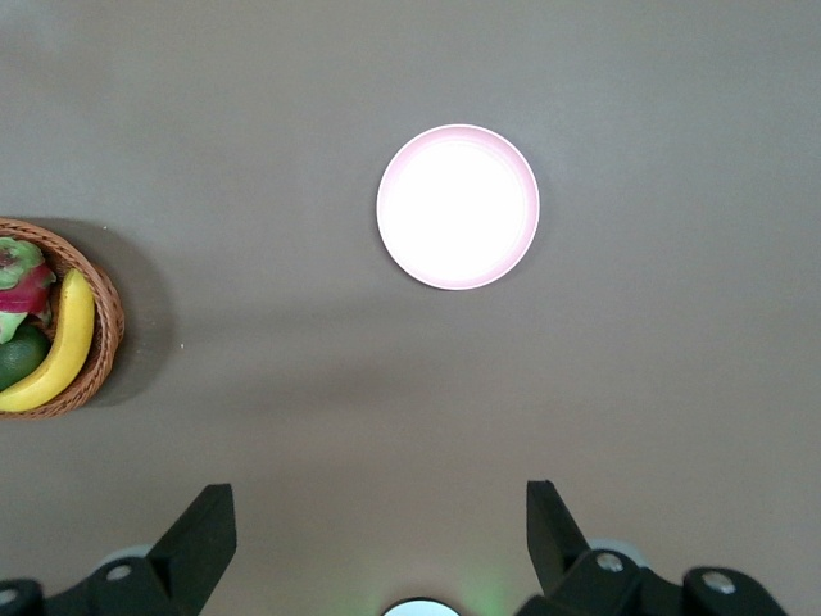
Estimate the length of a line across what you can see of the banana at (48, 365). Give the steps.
Real size ≈ 16.2 cm
Edge pixels: (23, 411), (90, 291)
Apparent size = sqrt((90 - 23)^2 + (411 - 291)^2) = 137 px
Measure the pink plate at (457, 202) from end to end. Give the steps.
Real size ≈ 19.6 cm
Edge pixels: (457, 125), (457, 289)
Apparent size = 289 - 125 = 164 px
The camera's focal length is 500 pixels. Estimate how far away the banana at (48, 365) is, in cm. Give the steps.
Distance = focal length * real size / apparent size = 500 * 16.2 / 137 = 59.1 cm
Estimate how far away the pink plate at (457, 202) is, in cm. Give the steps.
Distance = focal length * real size / apparent size = 500 * 19.6 / 164 = 59.8 cm
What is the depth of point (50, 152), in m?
0.61
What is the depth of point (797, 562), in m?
0.68
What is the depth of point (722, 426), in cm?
64.8
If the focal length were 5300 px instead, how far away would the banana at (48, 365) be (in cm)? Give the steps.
Distance = focal length * real size / apparent size = 5300 * 16.2 / 137 = 626.7 cm
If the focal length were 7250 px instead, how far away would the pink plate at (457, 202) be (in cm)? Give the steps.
Distance = focal length * real size / apparent size = 7250 * 19.6 / 164 = 866.5 cm
